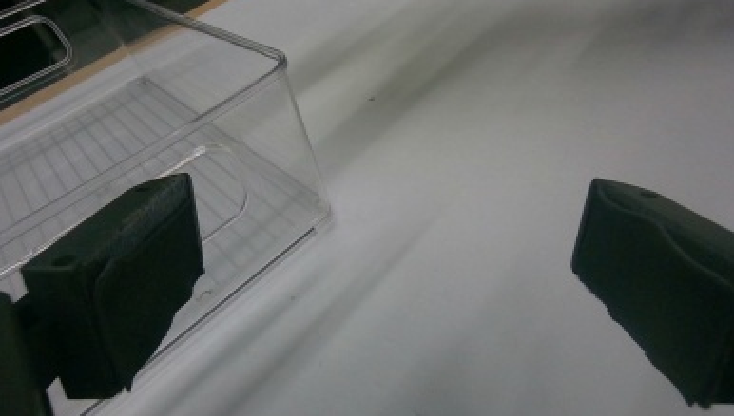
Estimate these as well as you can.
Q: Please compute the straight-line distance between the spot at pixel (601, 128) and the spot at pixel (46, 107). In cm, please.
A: 41 cm
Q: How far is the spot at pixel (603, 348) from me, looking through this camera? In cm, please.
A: 13 cm
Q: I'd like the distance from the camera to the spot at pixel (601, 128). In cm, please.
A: 20 cm
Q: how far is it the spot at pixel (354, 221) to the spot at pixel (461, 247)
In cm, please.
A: 5 cm
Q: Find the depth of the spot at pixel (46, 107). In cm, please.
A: 33 cm
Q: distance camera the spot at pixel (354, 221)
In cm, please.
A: 19 cm
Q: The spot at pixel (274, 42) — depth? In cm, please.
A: 34 cm
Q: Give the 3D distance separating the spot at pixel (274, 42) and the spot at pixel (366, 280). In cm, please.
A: 25 cm
